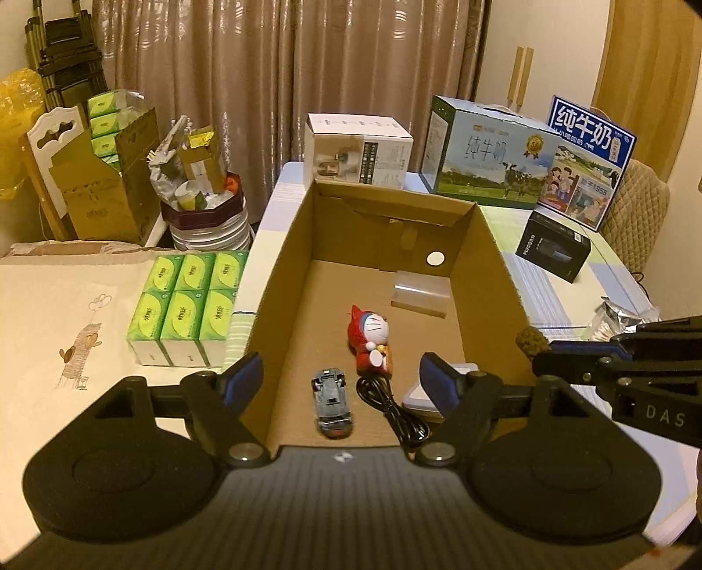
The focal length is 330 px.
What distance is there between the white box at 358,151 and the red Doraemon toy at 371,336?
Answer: ~13.8 inches
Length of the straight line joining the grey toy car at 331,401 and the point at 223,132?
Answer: ~58.9 inches
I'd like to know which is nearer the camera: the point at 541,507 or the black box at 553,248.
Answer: The point at 541,507
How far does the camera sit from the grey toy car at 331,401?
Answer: ~10.9 inches
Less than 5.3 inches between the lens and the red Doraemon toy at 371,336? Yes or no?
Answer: No
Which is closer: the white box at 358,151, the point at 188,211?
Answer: The white box at 358,151
